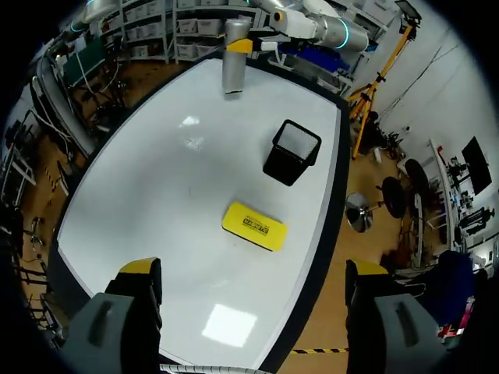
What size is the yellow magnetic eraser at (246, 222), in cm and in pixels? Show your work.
Actual span ≈ 10.8 cm
Opposite edges: (226, 213), (283, 240)
Span in pixels = sqrt((283 - 226)^2 + (240 - 213)^2) = 63 px
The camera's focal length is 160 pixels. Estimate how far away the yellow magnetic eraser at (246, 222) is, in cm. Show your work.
Distance from the camera = focal length * actual span / span in pixels = 160 * 10.8 / 63 = 27.4 cm
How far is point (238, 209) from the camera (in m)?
0.279
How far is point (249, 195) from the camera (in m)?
0.321
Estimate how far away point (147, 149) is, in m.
0.321
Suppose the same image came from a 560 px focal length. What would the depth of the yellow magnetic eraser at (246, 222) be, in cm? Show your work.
Distance from the camera = focal length * actual span / span in pixels = 560 * 10.8 / 63 = 96.0 cm
